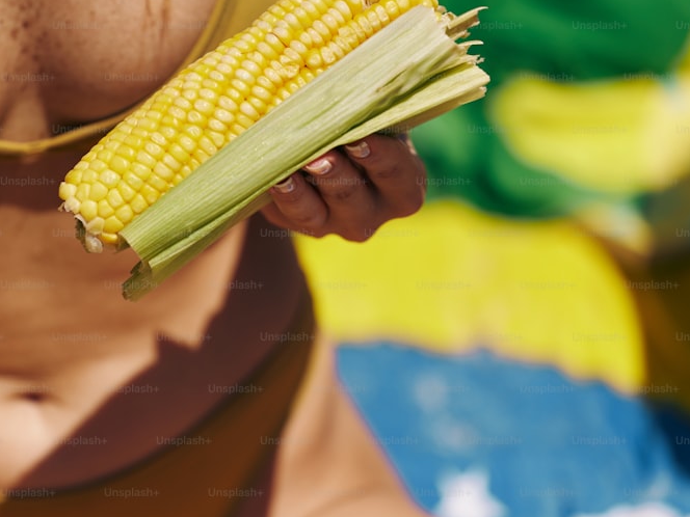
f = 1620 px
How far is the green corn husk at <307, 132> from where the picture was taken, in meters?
I'd say 0.655 m.
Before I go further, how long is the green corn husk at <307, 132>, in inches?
I'd say 7.2 in.
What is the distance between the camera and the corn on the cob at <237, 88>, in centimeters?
About 64.8 cm.
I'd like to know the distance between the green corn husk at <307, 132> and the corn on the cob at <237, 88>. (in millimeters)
Close to 34 mm.
